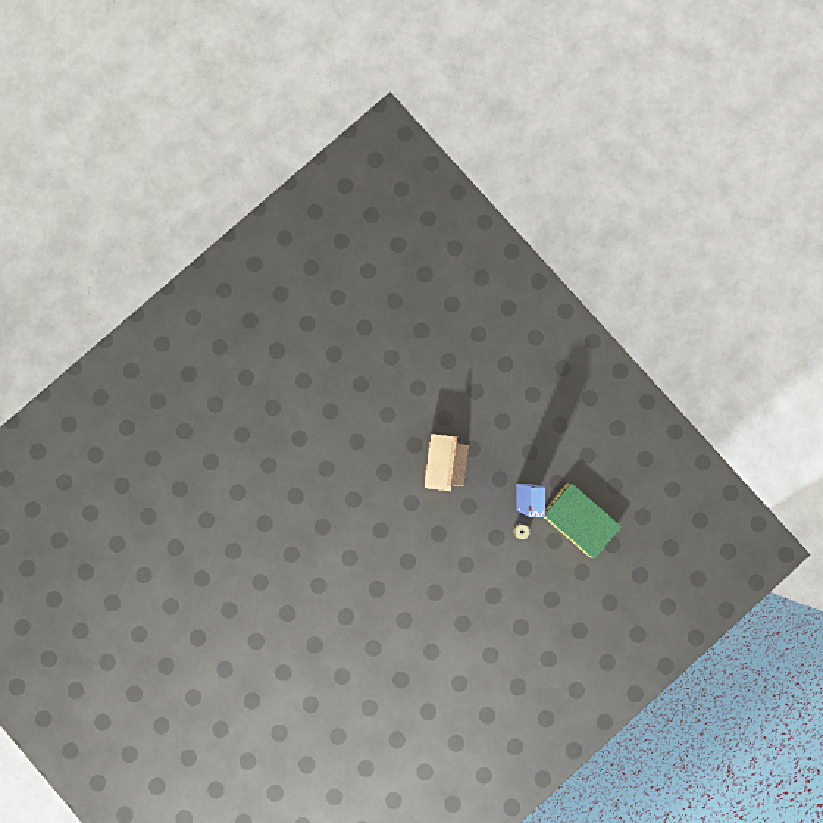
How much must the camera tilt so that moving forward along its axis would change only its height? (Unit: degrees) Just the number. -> 3
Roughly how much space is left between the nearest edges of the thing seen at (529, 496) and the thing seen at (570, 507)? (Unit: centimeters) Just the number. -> 1.8
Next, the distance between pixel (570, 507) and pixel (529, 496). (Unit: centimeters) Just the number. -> 12.4
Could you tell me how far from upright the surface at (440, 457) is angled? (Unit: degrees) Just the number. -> 90
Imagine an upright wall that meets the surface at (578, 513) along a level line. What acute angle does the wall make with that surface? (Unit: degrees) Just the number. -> 90
